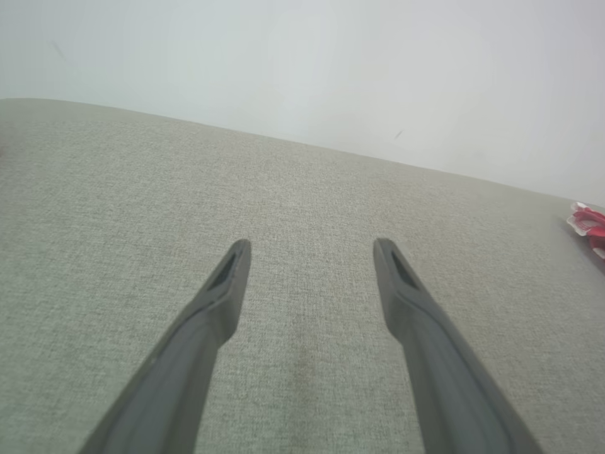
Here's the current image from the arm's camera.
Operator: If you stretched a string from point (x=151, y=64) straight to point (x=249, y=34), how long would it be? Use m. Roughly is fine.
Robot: 0.17 metres.
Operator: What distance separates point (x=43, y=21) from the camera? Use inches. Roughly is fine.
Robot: 18 inches.
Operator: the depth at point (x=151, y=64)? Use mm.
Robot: 505 millimetres.
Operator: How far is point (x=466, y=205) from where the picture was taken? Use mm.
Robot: 356 millimetres.
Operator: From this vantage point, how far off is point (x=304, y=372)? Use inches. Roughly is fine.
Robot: 6 inches.
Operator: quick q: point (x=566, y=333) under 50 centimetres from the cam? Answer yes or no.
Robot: Yes.
